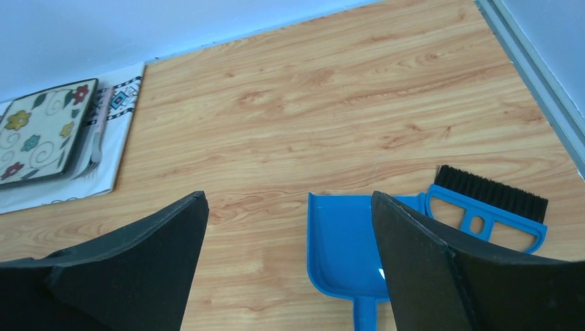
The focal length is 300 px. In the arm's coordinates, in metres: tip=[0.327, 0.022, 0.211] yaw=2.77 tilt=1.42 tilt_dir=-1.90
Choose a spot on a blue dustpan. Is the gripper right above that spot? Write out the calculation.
Blue dustpan: at (344, 265)
Going straight down, the gripper lands at: (332, 272)
Offset right in the picture ≈ 0.015 m
Offset up in the picture ≈ 0.007 m
Picture right, in the arm's axes = (cos(yaw), sin(yaw)) = (cos(2.77), sin(2.77)) = (-0.932, 0.363)
Picture up, in the arm's axes = (-sin(yaw), cos(yaw)) = (-0.363, -0.932)
Move = offset right * picture right + offset up * picture up = 0.015 * (-0.932, 0.363) + 0.007 * (-0.363, -0.932) = (-0.017, -0.001) m
New position = tip + move = (0.327, 0.022) + (-0.017, -0.001) = (0.310, 0.021) m
Distance to move = sqrt((-0.017)^2 + (-0.001)^2) = 0.017 m
Lined up (within 0.02 m)? 0.017 < 0.02, so yes
